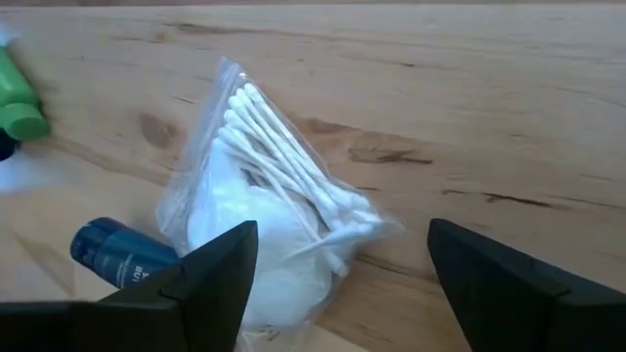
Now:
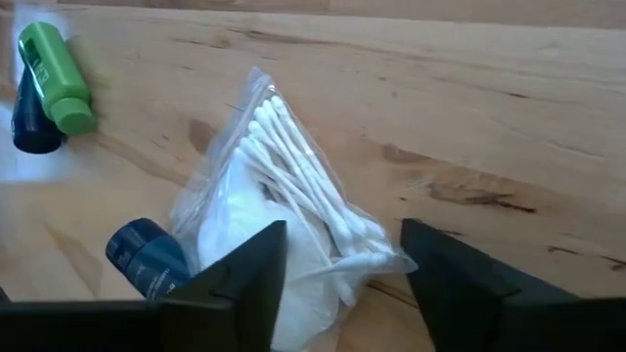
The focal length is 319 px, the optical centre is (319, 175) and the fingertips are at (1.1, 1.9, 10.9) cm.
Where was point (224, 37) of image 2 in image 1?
[159, 32]
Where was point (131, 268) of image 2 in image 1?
[97, 263]
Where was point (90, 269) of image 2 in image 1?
[62, 270]
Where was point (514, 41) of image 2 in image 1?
[402, 19]
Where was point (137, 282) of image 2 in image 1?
[105, 274]
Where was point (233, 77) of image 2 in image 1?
[174, 70]
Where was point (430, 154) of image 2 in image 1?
[347, 123]
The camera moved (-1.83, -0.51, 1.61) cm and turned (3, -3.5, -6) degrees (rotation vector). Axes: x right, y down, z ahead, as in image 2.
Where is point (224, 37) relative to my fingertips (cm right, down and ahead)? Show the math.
In image 1: (159, 32)
Lens distortion: small
Corrected for the turn = (159, 32) rotated by (-3, 3.5, 6) degrees = (200, 41)
Parallax in x = 200 − 224 = -24 px
Pixels from centre = 200 − 319 = -119 px
Depth = (focal length × move right − pixels from centre × move ahead) / parallax = (319 × (-1.83) − (-119) × 1.61) / (-24) = (-583.77 − (-191.59)) / (-24) = -392.18 / (-24) = 16.3 cm
Right of the camera = (x − centre x) × depth / focal length = (224 − 319) × 16.3 / 319 = -4.9 cm
Down from the camera = (y − centre y) × depth / focal length = (37 − 175) × 16.3 / 319 = -7.1 cm
From the fingertips = (right, down, depth) − fingertips = (-4.9, -7.1, 16.3) − (1.1, 1.9, 10.9) = (-6.0, -9.0, 5.4) cm
Would closing now pinch that exact spot? no
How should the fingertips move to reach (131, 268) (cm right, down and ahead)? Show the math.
In image 1: (97, 263)
Lens distortion: small
Corrected for the turn = (97, 263) rotated by (-3, 3.5, 6) degrees = (114, 255)
Parallax in x = 114 − 131 = -17 px
Pixels from centre = 114 − 319 = -205 px
Depth = (focal length × move right − pixels from centre × move ahead) / parallax = (319 × (-1.83) − (-205) × 1.61) / (-17) = (-583.77 − (-330.05)) / (-17) = -253.72 / (-17) = 14.9 cm
Right of the camera = (x − centre x) × depth / focal length = (131 − 319) × 14.9 / 319 = -8.8 cm
Down from the camera = (y − centre y) × depth / focal length = (268 − 175) × 14.9 / 319 = 4.3 cm
From the fingertips = (right, down, depth) − fingertips = (-8.8, 4.3, 14.9) − (1.1, 1.9, 10.9) = (-9.9, 2.4, 4.0) cm
Would closing now pinch that exact spot? no
